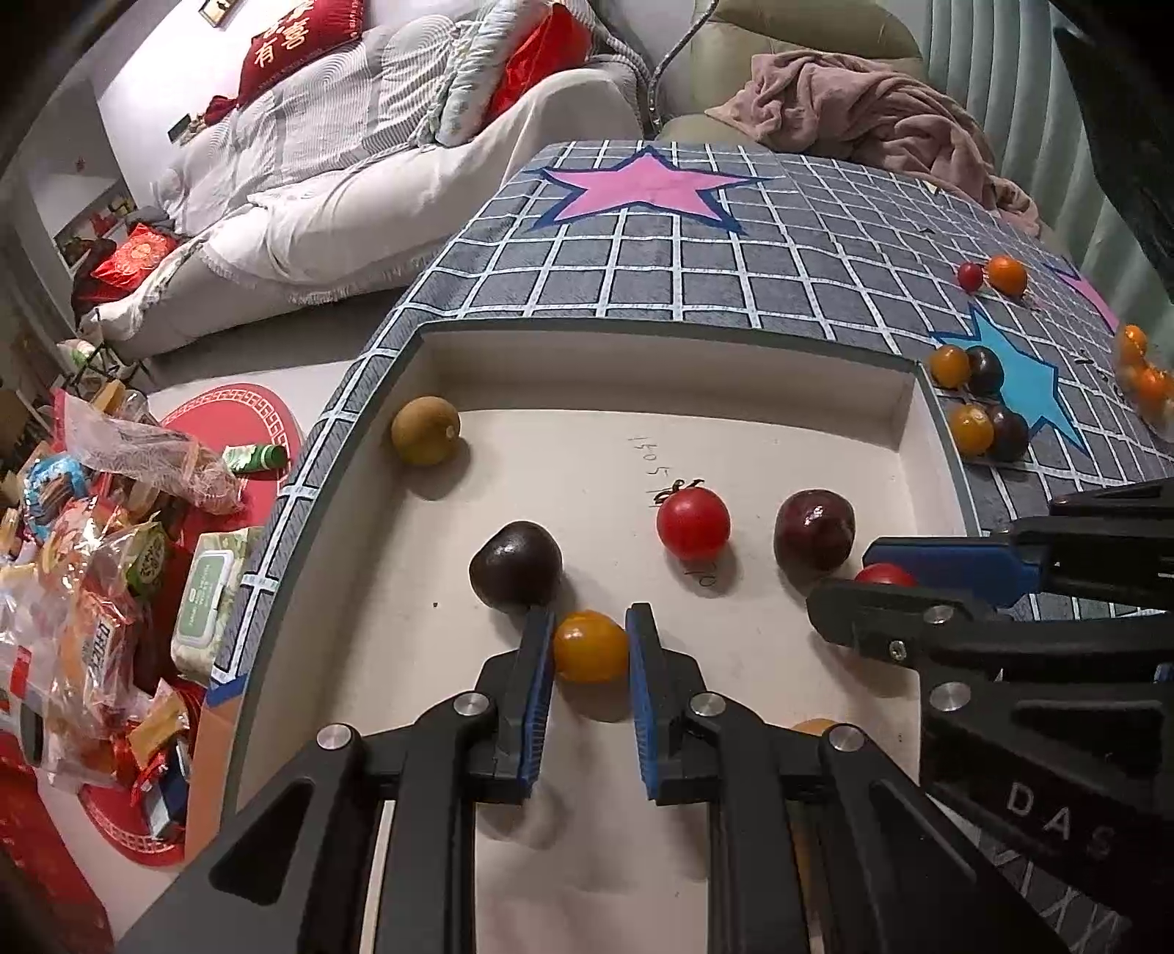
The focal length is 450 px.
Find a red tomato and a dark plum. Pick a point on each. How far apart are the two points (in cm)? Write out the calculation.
Red tomato: at (692, 523), depth ≈ 12.8 cm
Dark plum: at (516, 564), depth ≈ 12.2 cm
Gap across the image ≈ 5.0 cm
Depth gap = 12.8 − 12.2 = 0.6 cm
Distance = √(gap across the image² + depth gap²) = √(5.0² + 0.6²) = 5.0 cm
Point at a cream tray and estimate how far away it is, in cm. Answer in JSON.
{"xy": [660, 353], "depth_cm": 16.5}
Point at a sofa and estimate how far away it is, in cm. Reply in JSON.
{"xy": [366, 148], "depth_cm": 101.7}
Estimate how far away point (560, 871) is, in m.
0.09
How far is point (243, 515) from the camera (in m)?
0.42
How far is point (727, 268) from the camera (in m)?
0.24
